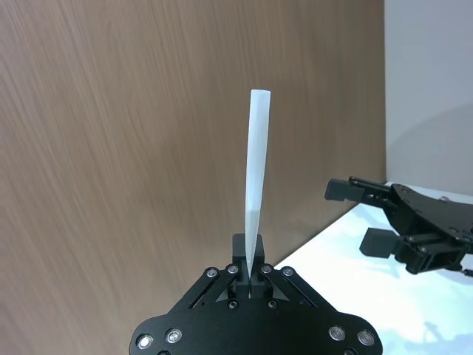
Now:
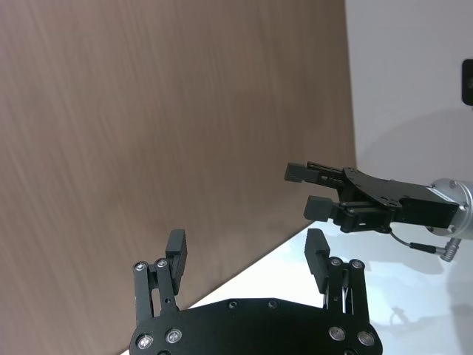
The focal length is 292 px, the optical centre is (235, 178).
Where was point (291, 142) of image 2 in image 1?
[321, 138]
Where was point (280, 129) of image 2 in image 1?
[311, 125]
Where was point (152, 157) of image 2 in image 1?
[182, 154]
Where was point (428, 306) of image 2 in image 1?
[465, 324]
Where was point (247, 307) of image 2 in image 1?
on the gripper
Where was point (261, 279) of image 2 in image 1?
hidden
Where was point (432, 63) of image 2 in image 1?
out of view
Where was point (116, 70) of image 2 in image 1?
[148, 59]
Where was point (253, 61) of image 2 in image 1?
[288, 50]
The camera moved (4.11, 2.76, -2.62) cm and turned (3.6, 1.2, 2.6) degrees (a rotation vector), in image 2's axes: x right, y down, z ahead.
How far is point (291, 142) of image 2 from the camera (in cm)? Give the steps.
Match in image 1: (321, 138)
Lens distortion: small
With the camera's turn undone = (321, 138) rotated by (-3.6, -1.2, -2.6) degrees = (312, 153)
Parallax in x = 312 - 291 = 21 px
Pixels from centre = 312 - 235 = 77 px
Depth = (focal length · move right - pixels from centre · move ahead) / parallax = (292 · 4.11 - 77 · (-2.62)) / 21 = (1200.12 - (-201.74)) / 21 = 1401.86 / 21 = 66.8 cm
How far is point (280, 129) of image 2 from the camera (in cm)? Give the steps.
Match in image 1: (311, 125)
Lens distortion: small
With the camera's turn undone = (311, 125) rotated by (-3.6, -1.2, -2.6) degrees = (302, 141)
Parallax in x = 302 - 280 = 22 px
Pixels from centre = 302 - 235 = 67 px
Depth = (focal length · move right - pixels from centre · move ahead) / parallax = (292 · 4.11 - 67 · (-2.62)) / 22 = (1200.12 - (-175.54)) / 22 = 1375.66 / 22 = 62.5 cm
